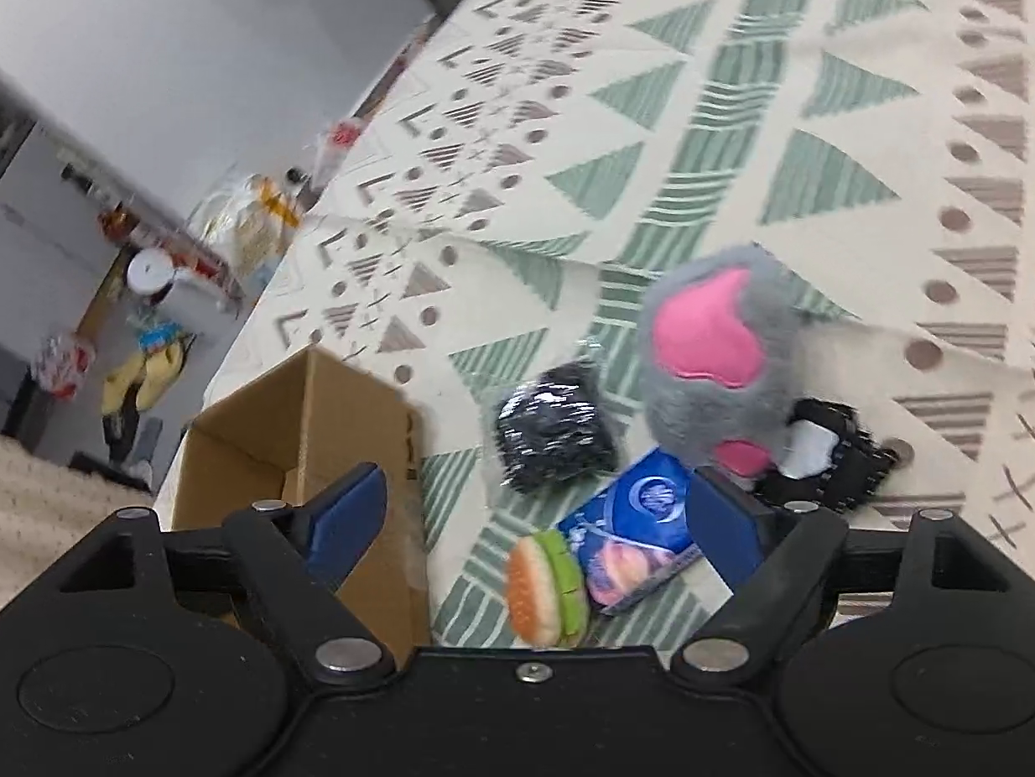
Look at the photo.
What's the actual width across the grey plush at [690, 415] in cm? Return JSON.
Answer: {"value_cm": 6.2}
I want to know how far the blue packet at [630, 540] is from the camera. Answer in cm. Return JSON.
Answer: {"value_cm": 26.4}
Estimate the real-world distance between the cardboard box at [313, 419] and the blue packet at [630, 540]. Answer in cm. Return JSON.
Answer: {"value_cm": 17.5}
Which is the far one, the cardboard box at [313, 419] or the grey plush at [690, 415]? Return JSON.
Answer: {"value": "cardboard box"}
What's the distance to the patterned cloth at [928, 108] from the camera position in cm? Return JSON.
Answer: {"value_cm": 29.8}
